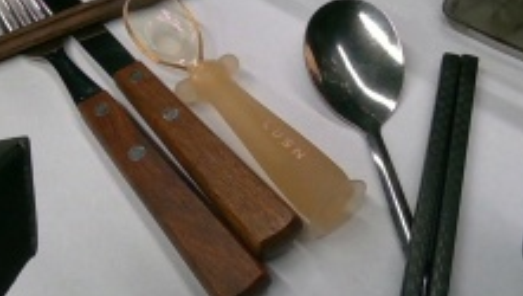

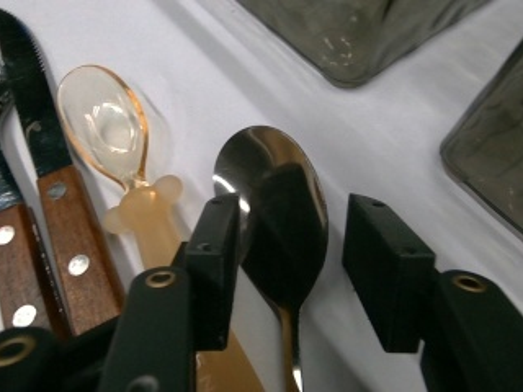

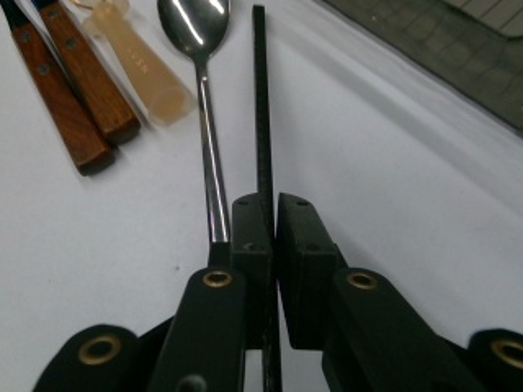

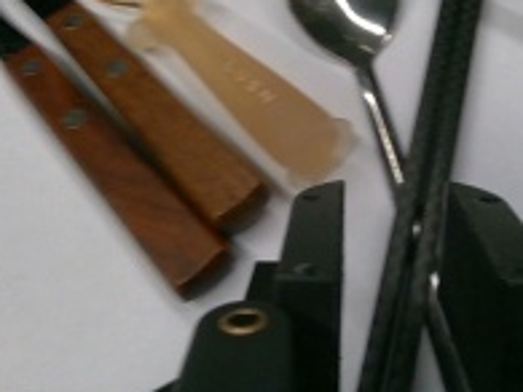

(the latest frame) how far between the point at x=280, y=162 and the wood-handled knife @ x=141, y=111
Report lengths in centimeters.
That's roughly 4.0 cm.
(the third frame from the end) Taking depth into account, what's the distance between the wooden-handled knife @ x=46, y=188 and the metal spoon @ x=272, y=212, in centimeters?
They're about 7.5 cm apart.
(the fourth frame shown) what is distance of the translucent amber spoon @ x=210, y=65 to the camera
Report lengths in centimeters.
Depth: 15.9 cm.
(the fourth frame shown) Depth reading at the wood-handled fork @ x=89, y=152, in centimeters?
It's about 15.6 cm away.
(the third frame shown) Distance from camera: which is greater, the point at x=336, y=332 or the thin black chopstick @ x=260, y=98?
Probably the thin black chopstick @ x=260, y=98.
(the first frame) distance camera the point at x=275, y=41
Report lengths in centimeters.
Maybe 21.2 cm.
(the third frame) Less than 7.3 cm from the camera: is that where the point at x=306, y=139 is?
no
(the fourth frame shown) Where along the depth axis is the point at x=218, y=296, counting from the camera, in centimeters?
I'd say 14.0 cm.
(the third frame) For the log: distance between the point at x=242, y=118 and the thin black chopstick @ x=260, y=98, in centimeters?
Approximately 1.2 cm.
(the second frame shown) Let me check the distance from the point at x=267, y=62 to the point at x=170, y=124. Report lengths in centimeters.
Best guess: 4.7 cm.
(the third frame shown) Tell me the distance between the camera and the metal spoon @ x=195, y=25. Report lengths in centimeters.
Roughly 17.1 cm.
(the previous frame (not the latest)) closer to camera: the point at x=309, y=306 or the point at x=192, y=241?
That's the point at x=309, y=306.
